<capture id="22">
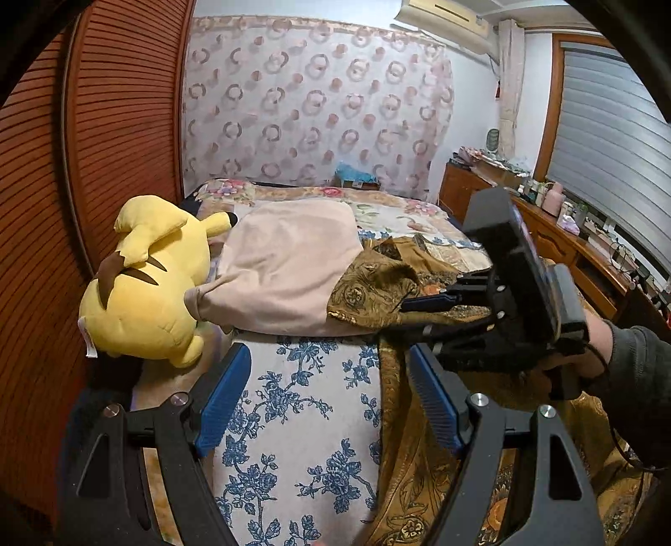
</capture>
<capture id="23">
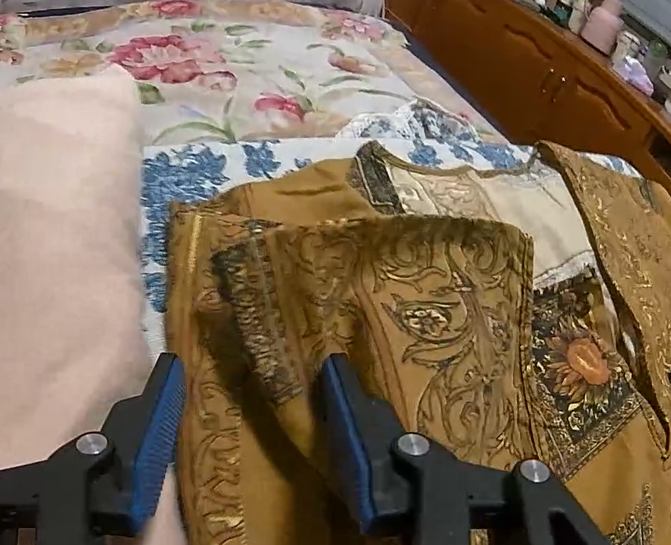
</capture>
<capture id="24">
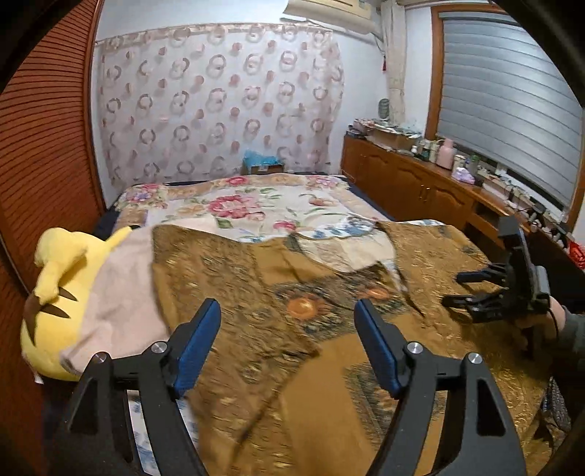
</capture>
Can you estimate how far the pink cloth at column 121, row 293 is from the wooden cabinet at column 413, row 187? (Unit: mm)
Looks like 1696 millimeters.
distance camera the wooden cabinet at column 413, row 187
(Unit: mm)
1404 millimeters from the camera.
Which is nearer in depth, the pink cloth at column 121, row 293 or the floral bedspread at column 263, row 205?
Closer: the pink cloth
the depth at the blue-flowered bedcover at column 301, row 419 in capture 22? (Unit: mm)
I'd estimate 170 millimeters.
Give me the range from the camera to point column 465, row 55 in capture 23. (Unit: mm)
1539 millimeters, roughly.
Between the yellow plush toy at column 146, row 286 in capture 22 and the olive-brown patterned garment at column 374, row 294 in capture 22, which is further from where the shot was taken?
The yellow plush toy is further away.
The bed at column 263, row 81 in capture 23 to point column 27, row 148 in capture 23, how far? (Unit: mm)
Roughly 717 millimeters in a straight line.
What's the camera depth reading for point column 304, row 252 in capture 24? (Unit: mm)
327 millimeters, roughly.
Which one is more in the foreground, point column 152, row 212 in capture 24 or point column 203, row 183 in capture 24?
The closer one is point column 152, row 212 in capture 24.
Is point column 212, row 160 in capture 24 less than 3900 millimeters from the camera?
Yes.
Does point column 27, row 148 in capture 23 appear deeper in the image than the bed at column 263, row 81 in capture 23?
No.
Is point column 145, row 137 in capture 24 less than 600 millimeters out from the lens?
No.
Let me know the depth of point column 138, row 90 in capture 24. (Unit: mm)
Around 1211 millimeters.
